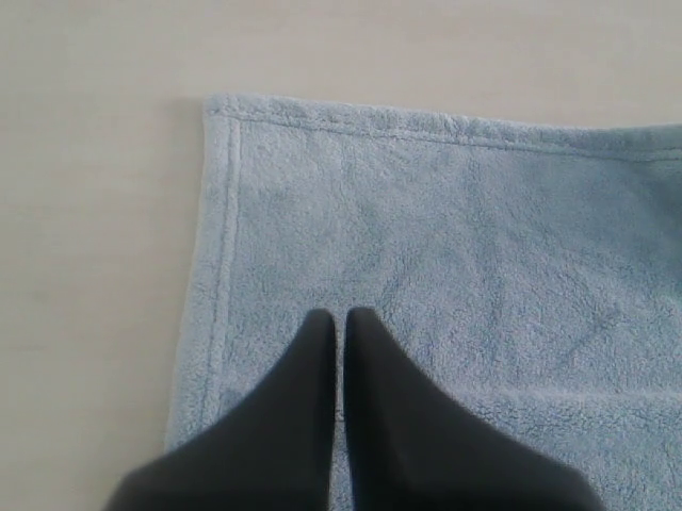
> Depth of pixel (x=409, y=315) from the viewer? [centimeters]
27.0 cm
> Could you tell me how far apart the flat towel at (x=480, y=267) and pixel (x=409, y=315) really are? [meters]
0.052 m
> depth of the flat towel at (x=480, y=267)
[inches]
11.5 in
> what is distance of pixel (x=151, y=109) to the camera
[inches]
12.1 in
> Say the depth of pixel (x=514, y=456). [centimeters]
6.0 cm
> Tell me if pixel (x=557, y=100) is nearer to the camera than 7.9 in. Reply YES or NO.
NO
